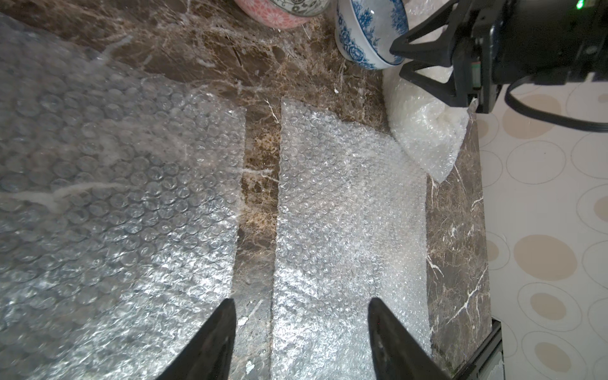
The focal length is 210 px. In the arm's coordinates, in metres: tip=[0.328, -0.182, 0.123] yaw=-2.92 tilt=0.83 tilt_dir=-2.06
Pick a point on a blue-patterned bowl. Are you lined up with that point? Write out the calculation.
Blue-patterned bowl: at (370, 21)
Spot straight below the gripper: (228, 266)
Gap right in the picture: about 0.175 m
Gap up in the picture: about 0.289 m
Picture right, in the arm's axes = (cos(yaw), sin(yaw)) = (cos(-2.92), sin(-2.92)) = (-0.976, -0.220)
Picture up, in the arm's axes = (-sin(yaw), cos(yaw)) = (0.220, -0.976)
Move = gap right * picture right + gap up * picture up = 0.175 * (-0.976, -0.220) + 0.289 * (0.220, -0.976) = (-0.107, -0.321) m
Goal = tip + move = (0.328, -0.182) + (-0.107, -0.321) = (0.221, -0.503) m
Length of the move = sqrt((-0.107)^2 + (-0.321)^2) = 0.338 m
Lined up (within 0.02 m)? 0.338 >= 0.02, so no
